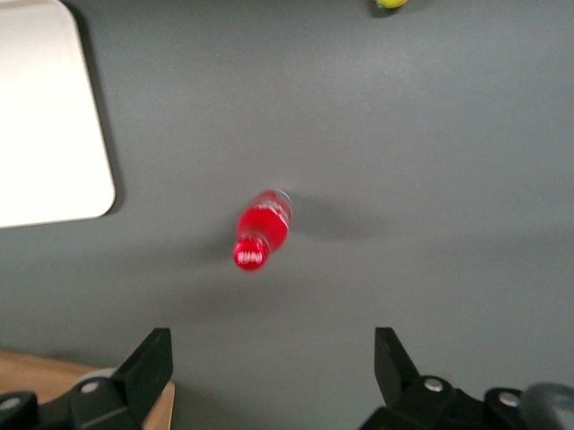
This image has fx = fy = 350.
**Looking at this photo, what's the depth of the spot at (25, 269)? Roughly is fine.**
19 inches

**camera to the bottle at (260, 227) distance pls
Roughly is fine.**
12 inches

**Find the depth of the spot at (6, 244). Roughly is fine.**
18 inches

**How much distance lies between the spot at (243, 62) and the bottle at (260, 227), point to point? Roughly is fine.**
9 inches

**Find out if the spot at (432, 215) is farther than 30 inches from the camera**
no

